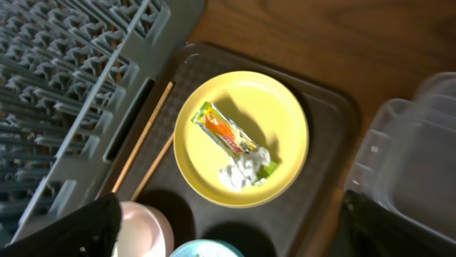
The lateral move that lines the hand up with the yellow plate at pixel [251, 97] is 3.5 cm right.
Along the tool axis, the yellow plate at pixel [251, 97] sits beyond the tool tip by 24.9 cm.
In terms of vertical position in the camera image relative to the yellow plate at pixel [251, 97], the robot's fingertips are further down.
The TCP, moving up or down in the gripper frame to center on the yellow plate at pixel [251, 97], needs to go 2.8 cm down.
